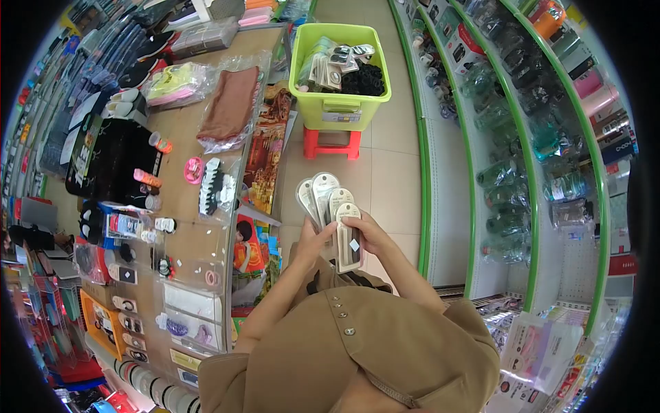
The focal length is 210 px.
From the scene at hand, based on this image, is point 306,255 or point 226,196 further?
point 226,196

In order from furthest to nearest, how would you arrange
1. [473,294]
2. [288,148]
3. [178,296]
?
[288,148] → [473,294] → [178,296]

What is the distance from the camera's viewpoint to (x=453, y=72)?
96.5 centimetres

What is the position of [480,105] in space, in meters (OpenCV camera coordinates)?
(0.952, -0.605, 0.882)

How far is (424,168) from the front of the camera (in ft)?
4.35

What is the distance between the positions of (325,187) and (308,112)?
1.835 ft

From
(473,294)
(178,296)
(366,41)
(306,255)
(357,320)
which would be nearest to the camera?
(357,320)

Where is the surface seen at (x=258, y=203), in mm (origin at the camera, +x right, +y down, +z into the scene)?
(-356, -20, 1168)

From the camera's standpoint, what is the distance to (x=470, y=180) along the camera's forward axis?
2.883ft

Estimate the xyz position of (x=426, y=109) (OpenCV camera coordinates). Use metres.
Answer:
(0.799, -0.737, 1.331)

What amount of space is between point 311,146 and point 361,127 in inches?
17.14

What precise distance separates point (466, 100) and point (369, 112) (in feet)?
2.32

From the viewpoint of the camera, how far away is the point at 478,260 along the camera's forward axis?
2.609 ft

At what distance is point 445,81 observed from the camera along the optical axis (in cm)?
124.6

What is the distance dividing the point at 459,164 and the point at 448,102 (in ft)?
1.59

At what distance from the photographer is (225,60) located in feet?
2.17

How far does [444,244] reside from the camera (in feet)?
3.84

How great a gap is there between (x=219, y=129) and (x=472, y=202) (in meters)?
1.16

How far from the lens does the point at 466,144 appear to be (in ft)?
2.99

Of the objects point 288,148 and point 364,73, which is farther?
point 288,148

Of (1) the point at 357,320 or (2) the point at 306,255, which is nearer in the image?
(1) the point at 357,320

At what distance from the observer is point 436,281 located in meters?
1.13

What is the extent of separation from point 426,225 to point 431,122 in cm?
75.5
